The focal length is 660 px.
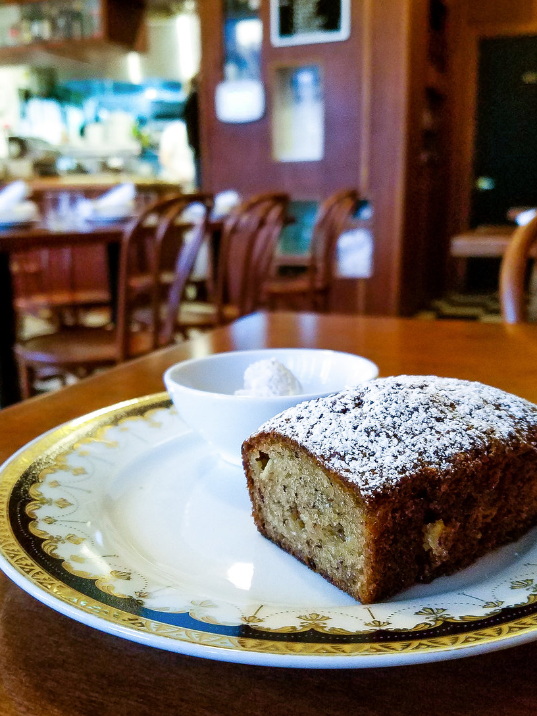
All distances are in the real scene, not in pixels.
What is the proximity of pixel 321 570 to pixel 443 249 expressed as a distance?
19.2 ft

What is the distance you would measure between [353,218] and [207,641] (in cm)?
426

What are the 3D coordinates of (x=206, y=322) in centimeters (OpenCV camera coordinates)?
(-25, -14, 262)

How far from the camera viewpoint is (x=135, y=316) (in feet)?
8.34

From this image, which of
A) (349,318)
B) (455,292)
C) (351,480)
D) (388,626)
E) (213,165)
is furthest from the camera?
(455,292)

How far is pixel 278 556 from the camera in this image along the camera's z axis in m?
0.46

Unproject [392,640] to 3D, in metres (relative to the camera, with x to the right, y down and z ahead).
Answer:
(0.06, 0.14, 0.32)

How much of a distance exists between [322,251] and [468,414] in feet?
9.79

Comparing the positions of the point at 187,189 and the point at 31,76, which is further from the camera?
the point at 31,76

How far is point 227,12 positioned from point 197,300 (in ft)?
6.24

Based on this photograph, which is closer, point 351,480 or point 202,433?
point 351,480

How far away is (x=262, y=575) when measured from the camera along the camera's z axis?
0.43 meters

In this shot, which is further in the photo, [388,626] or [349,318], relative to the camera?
[349,318]

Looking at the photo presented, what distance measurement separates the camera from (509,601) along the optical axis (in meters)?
0.36

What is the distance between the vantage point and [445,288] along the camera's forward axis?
611 cm

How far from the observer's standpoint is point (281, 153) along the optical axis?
4.48 meters

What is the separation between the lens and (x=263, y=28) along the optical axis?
14.1ft

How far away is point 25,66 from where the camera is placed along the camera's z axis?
5.93 m

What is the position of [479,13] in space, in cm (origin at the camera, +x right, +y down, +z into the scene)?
(182, -298, 572)

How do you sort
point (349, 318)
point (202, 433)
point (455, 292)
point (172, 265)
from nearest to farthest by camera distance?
1. point (202, 433)
2. point (349, 318)
3. point (172, 265)
4. point (455, 292)

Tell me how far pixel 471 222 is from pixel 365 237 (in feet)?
7.45

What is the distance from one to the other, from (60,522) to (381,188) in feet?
13.4

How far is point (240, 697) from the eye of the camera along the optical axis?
0.33m
